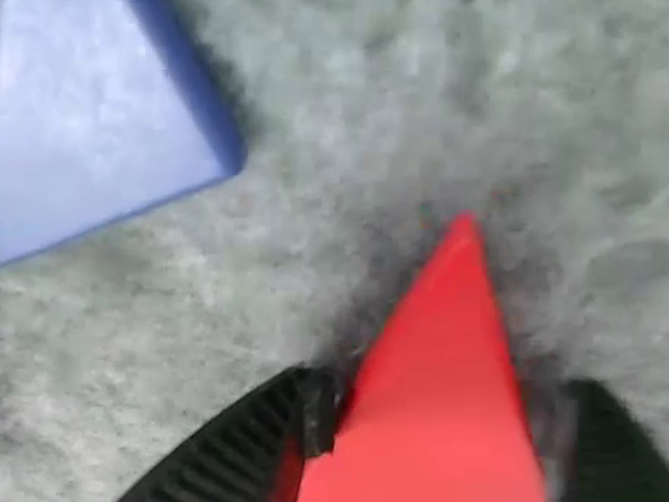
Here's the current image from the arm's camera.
Q: what's the real distance the dark blue triangle at pixel (x=81, y=88) to the point at (x=131, y=47)
Answer in inches.
A: 0.4 inches
Q: what's the real distance the point at (x=286, y=441) to the red triangle at pixel (x=423, y=403)
Answer in inches.
A: 0.9 inches
Q: what's the real distance the point at (x=632, y=501) to the point at (x=170, y=495)
Answer in inches.
A: 2.4 inches
